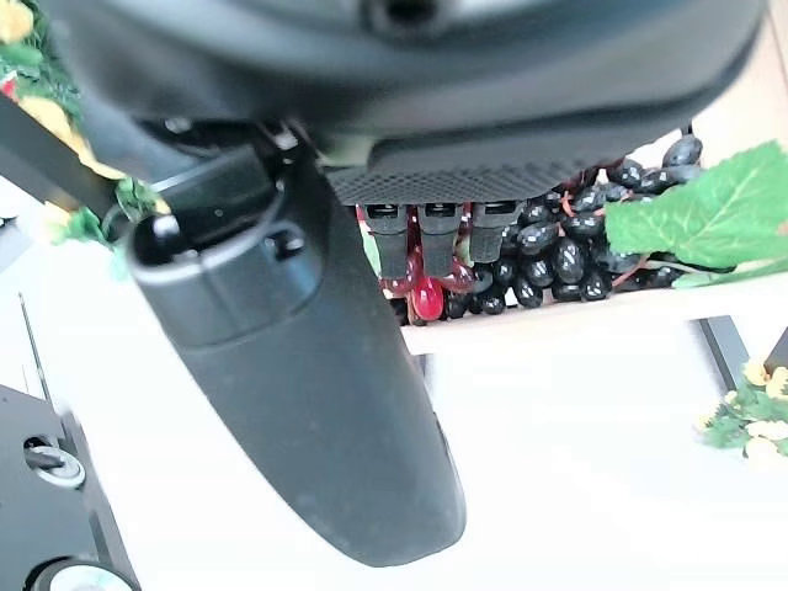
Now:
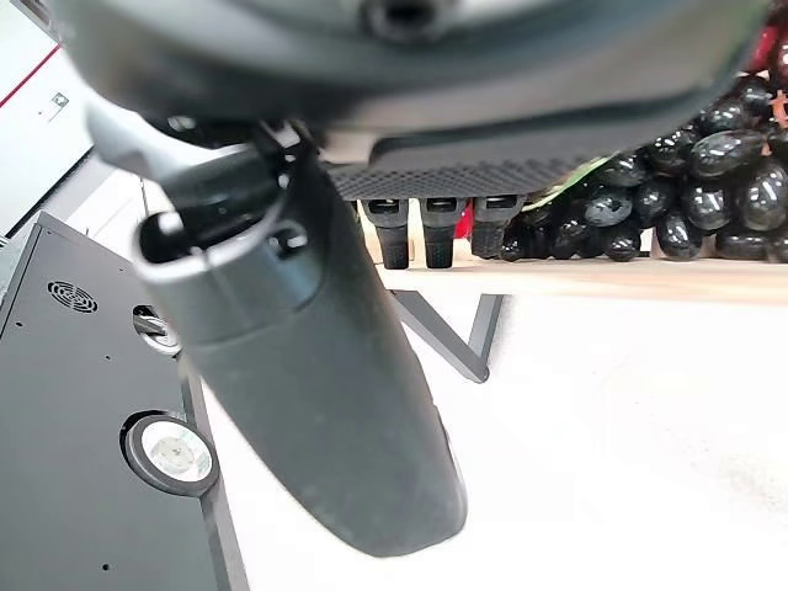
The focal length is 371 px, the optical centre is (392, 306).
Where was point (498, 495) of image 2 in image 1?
[452, 546]
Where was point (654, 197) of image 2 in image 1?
[499, 269]
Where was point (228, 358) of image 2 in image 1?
on the gripper
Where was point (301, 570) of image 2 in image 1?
out of view
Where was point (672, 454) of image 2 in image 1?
[581, 465]
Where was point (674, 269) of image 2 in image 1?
[519, 316]
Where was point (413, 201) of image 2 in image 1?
hidden
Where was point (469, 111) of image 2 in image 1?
on the gripper
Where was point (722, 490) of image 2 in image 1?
[624, 486]
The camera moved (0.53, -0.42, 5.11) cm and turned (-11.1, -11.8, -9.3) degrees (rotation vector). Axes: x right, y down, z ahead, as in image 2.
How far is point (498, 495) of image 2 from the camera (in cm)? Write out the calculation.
In image 1: (452, 546)
Lens distortion: small
Without the rotation = (452, 546) rotated by (11.1, 11.8, 9.3) degrees = (491, 474)
Disparity in y = 474 - 495 = -21 px
Pixels from centre = 474 - 306 = 168 px
Depth = (focal length · move down - pixels from centre · move ahead) / disparity = (371 · (-0.42) - 168 · 5.11) / (-21) = (-155.82 - 858.48) / (-21) = -1014.3 / (-21) = 48.3 cm
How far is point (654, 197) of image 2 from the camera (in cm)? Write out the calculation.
In image 1: (499, 269)
Lens distortion: small
Without the rotation = (499, 269) rotated by (11.1, 11.8, 9.3) degrees = (606, 214)
Disparity in x = 606 - 654 = -48 px
Pixels from centre = 606 - 392 = 214 px
Depth = (focal length · move right - pixels from centre · move ahead) / disparity = (371 · 0.53 - 214 · 5.11) / (-48) = (196.63 - 1093.54) / (-48) = -896.91 / (-48) = 18.7 cm
